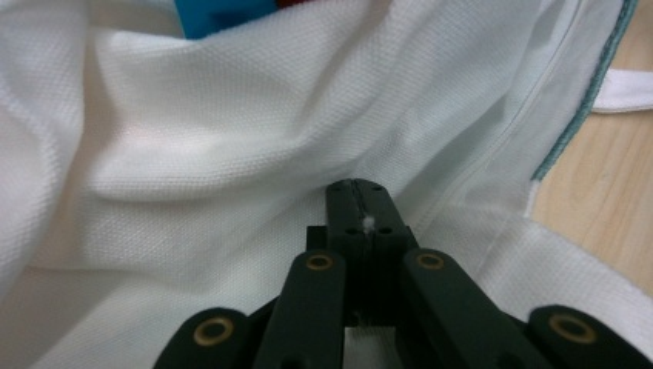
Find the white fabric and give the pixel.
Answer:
(231, 139)

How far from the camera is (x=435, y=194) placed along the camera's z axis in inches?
4.24

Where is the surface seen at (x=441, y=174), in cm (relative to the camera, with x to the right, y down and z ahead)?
(3.8, -0.3, 10.8)

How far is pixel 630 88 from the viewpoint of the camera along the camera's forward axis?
14.6cm

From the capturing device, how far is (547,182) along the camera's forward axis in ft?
0.417

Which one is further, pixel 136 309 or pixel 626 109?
pixel 626 109

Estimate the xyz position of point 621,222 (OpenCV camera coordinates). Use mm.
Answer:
(114, 15, 127)

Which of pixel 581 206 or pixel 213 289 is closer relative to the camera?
pixel 213 289

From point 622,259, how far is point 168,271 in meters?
0.161

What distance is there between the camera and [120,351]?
10.4 cm

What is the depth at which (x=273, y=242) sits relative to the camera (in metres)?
0.101

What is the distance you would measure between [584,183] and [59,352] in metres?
0.193

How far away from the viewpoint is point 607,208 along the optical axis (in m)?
0.128

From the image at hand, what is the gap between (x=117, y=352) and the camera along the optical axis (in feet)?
0.341

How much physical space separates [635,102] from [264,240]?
0.548ft

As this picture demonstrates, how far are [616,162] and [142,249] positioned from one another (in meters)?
0.182

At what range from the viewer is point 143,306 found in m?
0.108
